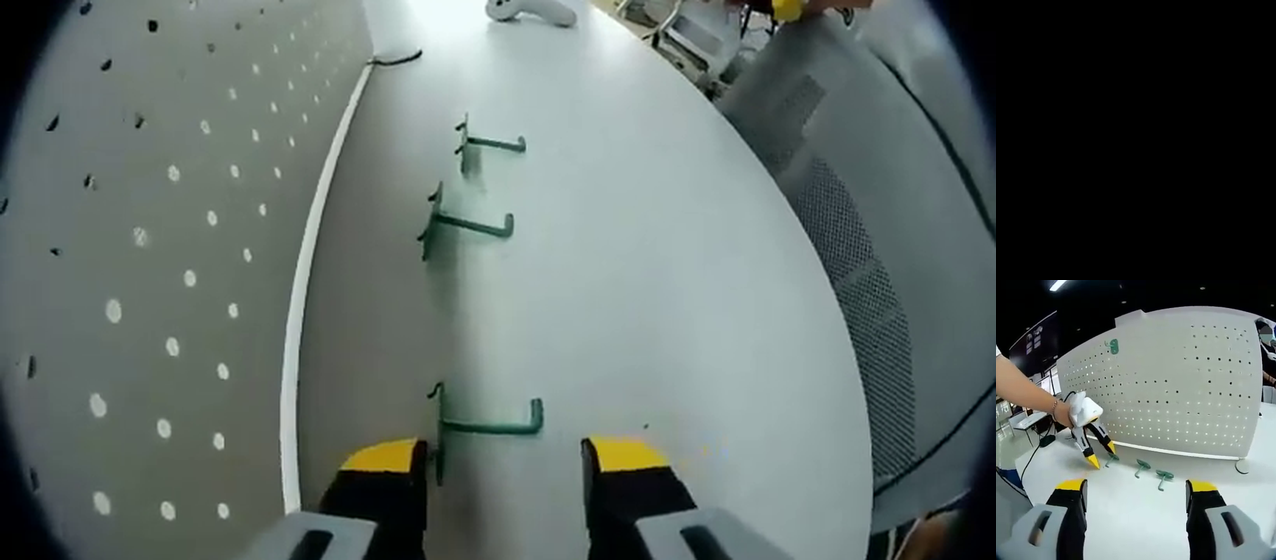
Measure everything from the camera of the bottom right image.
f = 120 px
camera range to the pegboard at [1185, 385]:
0.257 metres
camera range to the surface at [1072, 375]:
0.417 metres
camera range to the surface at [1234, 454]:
0.250 metres
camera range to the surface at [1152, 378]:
0.287 metres
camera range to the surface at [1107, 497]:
0.225 metres
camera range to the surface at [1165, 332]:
0.224 metres
